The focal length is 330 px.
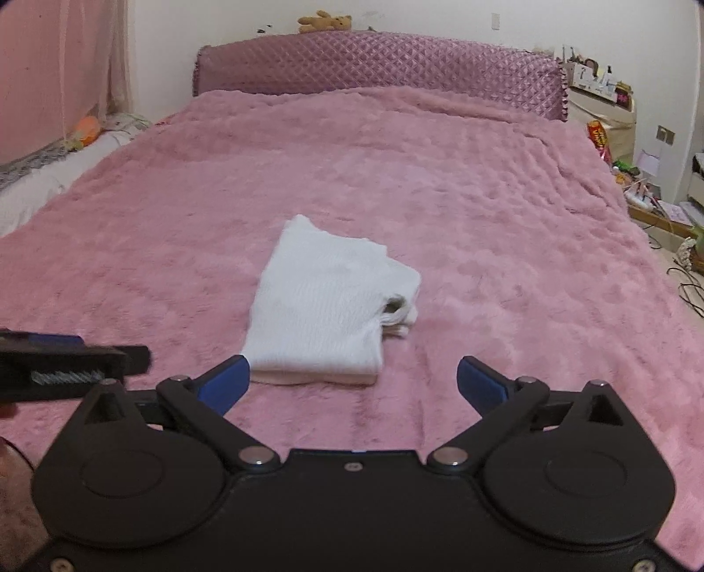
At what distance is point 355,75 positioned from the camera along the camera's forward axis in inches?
54.37

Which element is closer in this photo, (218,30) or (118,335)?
(118,335)

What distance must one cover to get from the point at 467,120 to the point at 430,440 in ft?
4.389

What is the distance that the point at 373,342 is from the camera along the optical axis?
0.327 meters

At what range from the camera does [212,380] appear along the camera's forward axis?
0.102m

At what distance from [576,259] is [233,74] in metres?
1.854

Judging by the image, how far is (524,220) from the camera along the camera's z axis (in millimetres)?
666

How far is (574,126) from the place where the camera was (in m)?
1.046

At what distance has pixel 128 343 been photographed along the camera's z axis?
1.135 ft

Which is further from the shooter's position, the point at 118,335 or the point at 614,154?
the point at 614,154

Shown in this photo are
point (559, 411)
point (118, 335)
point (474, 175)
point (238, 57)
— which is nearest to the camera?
point (559, 411)

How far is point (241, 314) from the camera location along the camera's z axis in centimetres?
40.8

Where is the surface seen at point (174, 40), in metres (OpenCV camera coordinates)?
(-1.016, -1.387, 1.244)

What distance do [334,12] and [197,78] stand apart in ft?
2.961

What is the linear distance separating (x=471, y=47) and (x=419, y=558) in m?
1.787

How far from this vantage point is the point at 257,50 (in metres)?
1.420

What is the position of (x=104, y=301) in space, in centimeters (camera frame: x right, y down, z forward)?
(-39.5, 2.6, 40.6)

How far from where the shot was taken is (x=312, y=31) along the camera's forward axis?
1403mm

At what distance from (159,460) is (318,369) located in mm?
274

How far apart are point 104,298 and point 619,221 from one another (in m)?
1.140

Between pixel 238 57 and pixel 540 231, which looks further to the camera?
pixel 238 57

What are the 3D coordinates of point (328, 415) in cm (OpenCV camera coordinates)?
(-2.5, 12.6, 29.9)

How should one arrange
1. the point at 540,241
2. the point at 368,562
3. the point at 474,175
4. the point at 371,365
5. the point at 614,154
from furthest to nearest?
1. the point at 614,154
2. the point at 474,175
3. the point at 540,241
4. the point at 371,365
5. the point at 368,562
